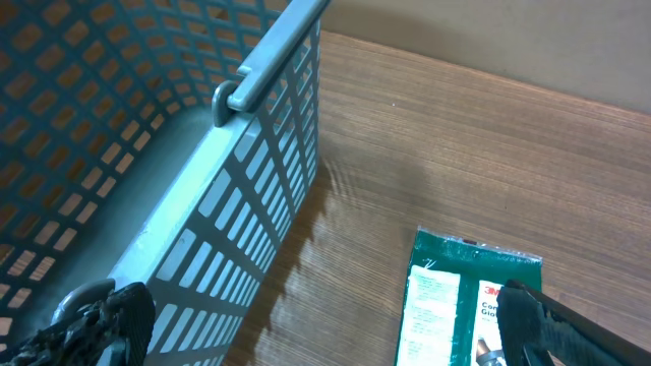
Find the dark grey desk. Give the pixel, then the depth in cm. Dark grey desk not found.
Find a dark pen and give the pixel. Not in this picture.
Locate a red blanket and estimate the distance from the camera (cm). Red blanket not found.
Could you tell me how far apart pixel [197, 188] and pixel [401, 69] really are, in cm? Around 45.4 centimetres.
